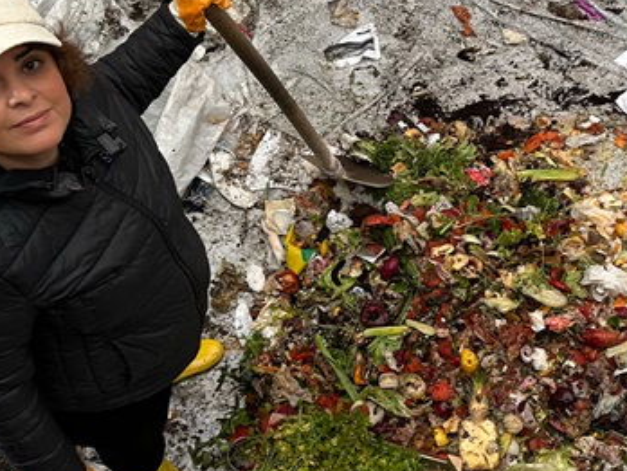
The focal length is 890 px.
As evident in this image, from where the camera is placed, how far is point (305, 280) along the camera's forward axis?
12.1 ft

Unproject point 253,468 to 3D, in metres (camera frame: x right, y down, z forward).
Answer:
(-0.21, 0.84, 3.22)

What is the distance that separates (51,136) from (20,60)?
16 centimetres

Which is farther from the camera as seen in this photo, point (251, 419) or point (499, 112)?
point (499, 112)

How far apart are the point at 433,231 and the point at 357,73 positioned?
3.37 feet

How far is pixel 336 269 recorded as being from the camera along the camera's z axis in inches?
144

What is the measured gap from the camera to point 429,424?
3263mm

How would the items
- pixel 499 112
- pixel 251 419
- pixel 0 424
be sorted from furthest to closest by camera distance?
pixel 499 112 > pixel 251 419 > pixel 0 424

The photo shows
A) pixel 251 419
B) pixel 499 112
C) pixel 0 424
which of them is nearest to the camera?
pixel 0 424

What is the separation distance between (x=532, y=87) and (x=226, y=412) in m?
2.01

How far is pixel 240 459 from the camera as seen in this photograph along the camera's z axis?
3.29 meters

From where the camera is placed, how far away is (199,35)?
2796 mm

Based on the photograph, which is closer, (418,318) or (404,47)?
(418,318)

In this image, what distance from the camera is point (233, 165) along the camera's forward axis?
158 inches

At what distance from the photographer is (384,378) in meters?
3.33

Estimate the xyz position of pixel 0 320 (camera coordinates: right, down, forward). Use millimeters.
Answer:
(-679, 190, 2074)

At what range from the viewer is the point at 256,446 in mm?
3261

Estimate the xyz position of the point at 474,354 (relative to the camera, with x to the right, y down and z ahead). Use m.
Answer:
(0.61, 0.45, 3.33)

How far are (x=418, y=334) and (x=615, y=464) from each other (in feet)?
2.93

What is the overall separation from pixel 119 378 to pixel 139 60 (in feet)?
2.85

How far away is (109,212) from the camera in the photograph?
2177 millimetres

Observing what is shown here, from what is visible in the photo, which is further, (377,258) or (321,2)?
(321,2)

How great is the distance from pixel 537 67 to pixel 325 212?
1.25 m
